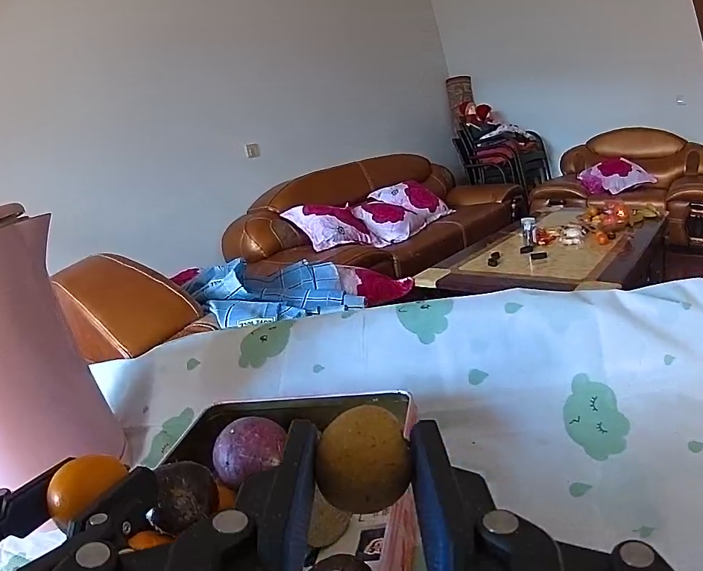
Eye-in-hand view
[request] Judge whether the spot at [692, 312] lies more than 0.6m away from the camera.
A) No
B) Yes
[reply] A)
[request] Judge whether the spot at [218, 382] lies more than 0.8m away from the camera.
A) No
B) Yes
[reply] A)
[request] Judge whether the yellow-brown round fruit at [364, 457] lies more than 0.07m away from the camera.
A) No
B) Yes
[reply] B)
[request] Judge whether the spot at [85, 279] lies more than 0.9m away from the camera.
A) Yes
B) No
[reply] A)
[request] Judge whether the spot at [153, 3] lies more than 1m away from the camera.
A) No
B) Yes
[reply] B)
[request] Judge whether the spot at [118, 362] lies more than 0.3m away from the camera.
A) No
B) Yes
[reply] B)
